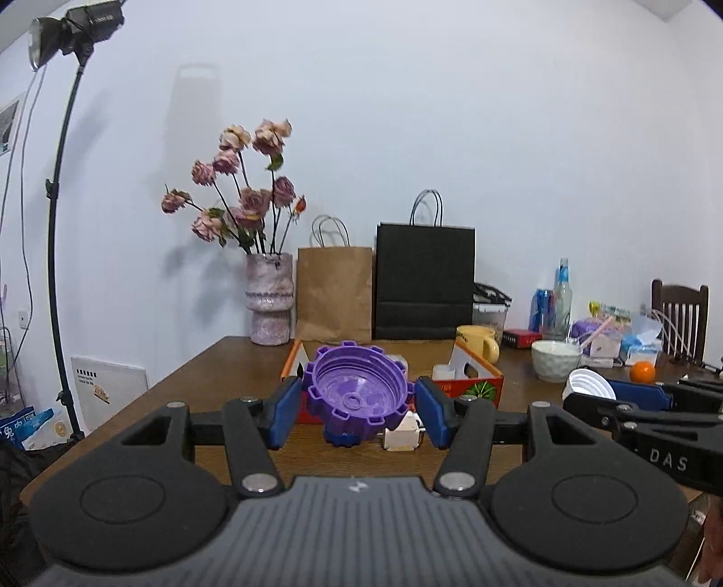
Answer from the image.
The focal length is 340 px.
Q: depth check: the spot at pixel 483,165 vs the spot at pixel 330,463, which is farther
Reply in plain English.
A: Between the spot at pixel 483,165 and the spot at pixel 330,463, the object deeper in the scene is the spot at pixel 483,165.
Q: depth check: the spot at pixel 373,426 vs the spot at pixel 354,282, which is farther
Reply in plain English.
A: Between the spot at pixel 373,426 and the spot at pixel 354,282, the object deeper in the scene is the spot at pixel 354,282.
Q: depth check: the spot at pixel 636,433 vs the spot at pixel 584,272, which is farther
Reply in plain English.
A: Between the spot at pixel 636,433 and the spot at pixel 584,272, the object deeper in the scene is the spot at pixel 584,272.
Q: Can you tell how far the spot at pixel 182,151 is from the camera? Reply in plain English.
A: The spot at pixel 182,151 is at a depth of 0.894 meters.
Q: Tell me the distance between the spot at pixel 636,433 and the spot at pixel 354,282. Reply in plain English.
A: The Euclidean distance from the spot at pixel 636,433 to the spot at pixel 354,282 measures 0.799 meters.
Q: Based on this photo, what's the distance between the spot at pixel 584,272 and the spot at pixel 483,165? Reply in plain English.
A: As the crow flies, the spot at pixel 584,272 to the spot at pixel 483,165 is 0.494 meters.
